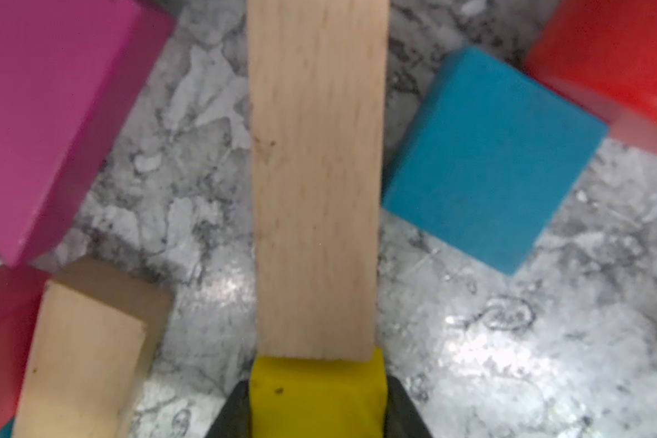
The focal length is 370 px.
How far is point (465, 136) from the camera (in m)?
0.061
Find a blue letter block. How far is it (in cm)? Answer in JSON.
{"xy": [489, 162], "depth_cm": 6.1}
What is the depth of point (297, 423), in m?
0.078
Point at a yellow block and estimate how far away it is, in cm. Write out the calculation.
Pixel: (307, 420)
Endpoints: (252, 430), (382, 430)
Size in pixels = 382 - 252 = 130 px
Real size ≈ 2.7 cm
Distance from the camera = focal length · real size / size in pixels = 370 · 2.7 / 130 = 7.7 cm
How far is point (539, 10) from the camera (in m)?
0.068
